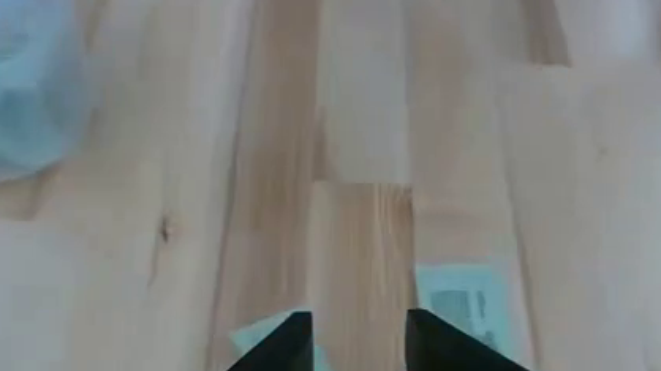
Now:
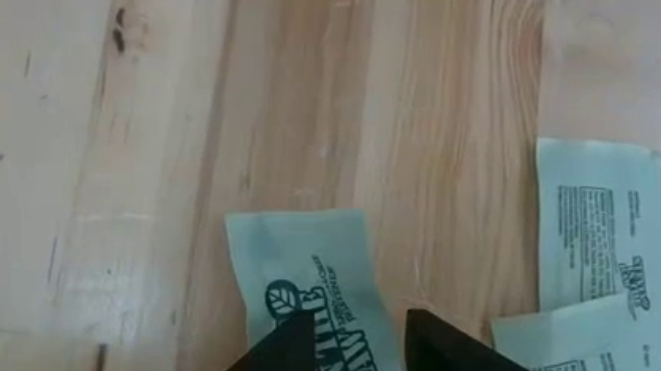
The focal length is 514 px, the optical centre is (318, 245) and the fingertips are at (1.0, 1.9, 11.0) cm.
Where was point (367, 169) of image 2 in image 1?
[312, 297]
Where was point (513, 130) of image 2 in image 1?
[399, 265]
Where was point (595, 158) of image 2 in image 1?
[452, 273]
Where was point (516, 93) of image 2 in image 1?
[399, 244]
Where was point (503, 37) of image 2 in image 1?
[388, 211]
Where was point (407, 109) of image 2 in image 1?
[333, 260]
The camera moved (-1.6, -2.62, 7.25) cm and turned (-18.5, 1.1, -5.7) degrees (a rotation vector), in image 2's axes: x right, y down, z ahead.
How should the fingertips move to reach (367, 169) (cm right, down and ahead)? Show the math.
In image 1: (312, 297)
Lens distortion: small
With the camera's turn undone = (312, 297) rotated by (18.5, -1.1, 5.7) degrees = (305, 128)
Parallax in x = 305 − 367 = -62 px
Pixels from centre = 305 − 318 = -13 px
Depth = (focal length × move right − pixels from centre × move ahead) ÷ parallax = (514 × (-1.6) − (-13) × 7.25) ÷ (-62) = (-822.4 − (-94.25)) ÷ (-62) = -728.15 ÷ (-62) = 11.7 cm
Right of the camera = (x − centre x) × depth ÷ focal length = (367 − 318) × 11.7 ÷ 514 = 1.1 cm
Down from the camera = (y − centre y) × depth ÷ focal length = (169 − 245) × 11.7 ÷ 514 = -1.7 cm
Offset = (right, down, depth) − fingertips = (1.1, -1.7, 11.7) − (1.0, 1.9, 11.0) = (0.1, -3.6, 0.7) cm
Between the fingers? no
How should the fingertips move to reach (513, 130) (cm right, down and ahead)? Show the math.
In image 1: (399, 265)
Lens distortion: small
With the camera's turn undone = (399, 265) rotated by (18.5, -1.1, 5.7) degrees = (398, 103)
Parallax in x = 398 − 513 = -115 px
Pixels from centre = 398 − 318 = 80 px
Depth = (focal length × move right − pixels from centre × move ahead) ÷ parallax = (514 × (-1.6) − 80 × 7.25) ÷ (-115) = (-822.4 − 580) ÷ (-115) = -1402.4 ÷ (-115) = 12.2 cm
Right of the camera = (x − centre x) × depth ÷ focal length = (513 − 318) × 12.2 ÷ 514 = 4.6 cm
Down from the camera = (y − centre y) × depth ÷ focal length = (130 − 245) × 12.2 ÷ 514 = -2.7 cm
Offset = (right, down, depth) − fingertips = (4.6, -2.7, 12.2) − (1.0, 1.9, 11.0) = (3.6, -4.6, 1.2) cm
Between the fingers? no
